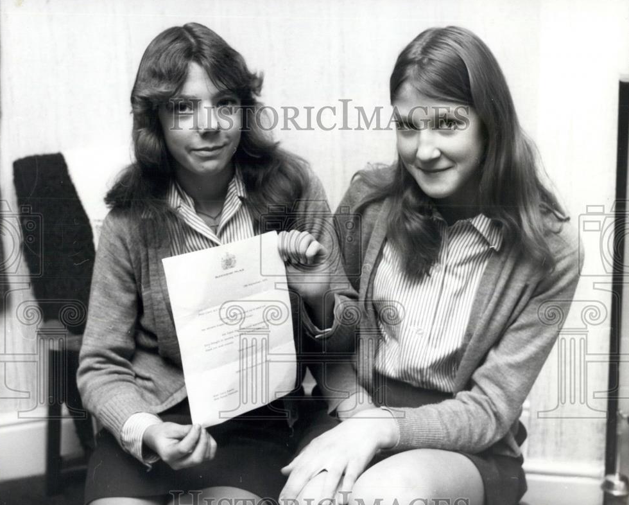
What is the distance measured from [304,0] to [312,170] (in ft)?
0.77

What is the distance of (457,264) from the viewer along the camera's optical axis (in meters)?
0.87

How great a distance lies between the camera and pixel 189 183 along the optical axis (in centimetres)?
88

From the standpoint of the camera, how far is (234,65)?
34.1 inches

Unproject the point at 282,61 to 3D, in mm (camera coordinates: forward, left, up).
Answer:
(883, 45, 267)

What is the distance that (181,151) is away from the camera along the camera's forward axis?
867 mm

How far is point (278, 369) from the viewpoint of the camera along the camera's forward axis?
0.90 metres

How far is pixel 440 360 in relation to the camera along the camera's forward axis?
0.87 meters

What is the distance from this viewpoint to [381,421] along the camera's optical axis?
33.7 inches

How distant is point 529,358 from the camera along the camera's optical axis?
2.86ft

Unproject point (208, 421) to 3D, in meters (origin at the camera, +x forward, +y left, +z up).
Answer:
(0.88, 0.15, -0.24)

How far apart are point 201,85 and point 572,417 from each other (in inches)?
28.2

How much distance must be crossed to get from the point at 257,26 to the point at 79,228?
38cm

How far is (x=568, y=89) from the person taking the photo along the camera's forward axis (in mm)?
882

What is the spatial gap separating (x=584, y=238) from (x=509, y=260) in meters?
0.14

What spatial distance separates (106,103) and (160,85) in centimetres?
9

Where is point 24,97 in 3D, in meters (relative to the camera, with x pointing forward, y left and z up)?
(0.90, 0.41, 0.22)

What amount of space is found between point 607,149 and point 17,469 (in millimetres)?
989
